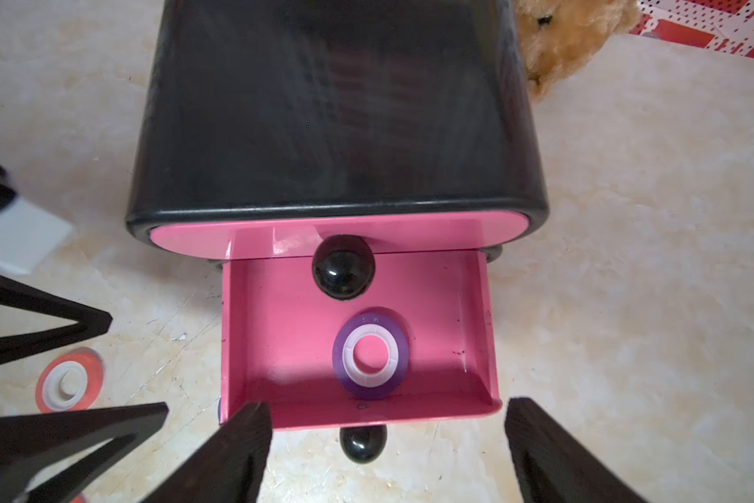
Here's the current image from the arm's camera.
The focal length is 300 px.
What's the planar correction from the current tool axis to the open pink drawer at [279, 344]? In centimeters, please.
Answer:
7.8 centimeters left, 6.4 centimeters down
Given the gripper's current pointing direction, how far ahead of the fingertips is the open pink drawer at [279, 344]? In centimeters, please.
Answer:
10.5 centimeters
